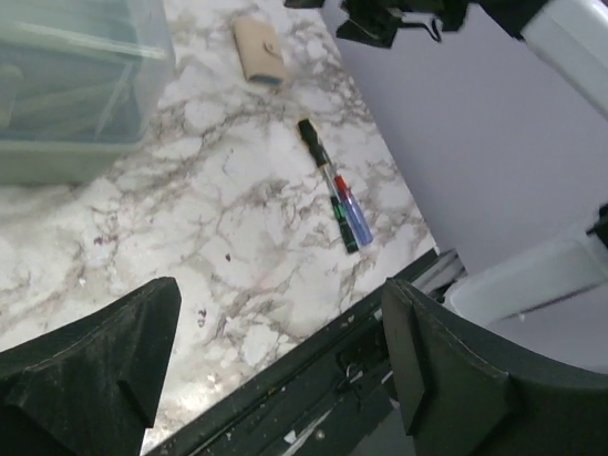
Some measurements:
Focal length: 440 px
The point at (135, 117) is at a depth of 14.1 inches.
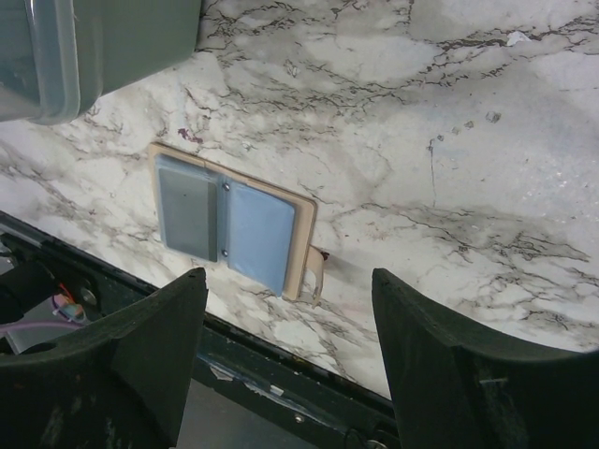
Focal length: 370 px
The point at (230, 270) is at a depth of 14.2 inches.
